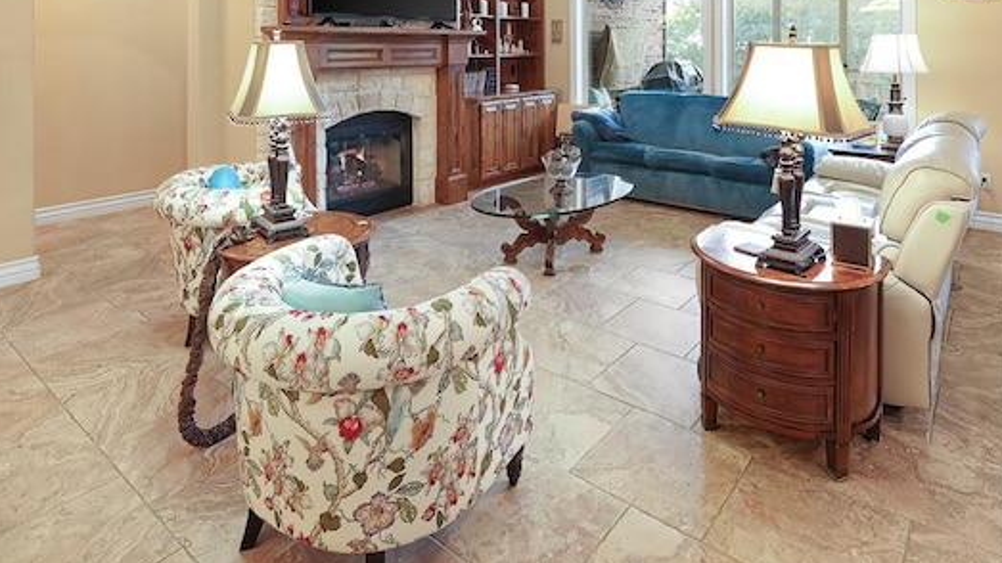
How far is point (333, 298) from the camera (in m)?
1.644
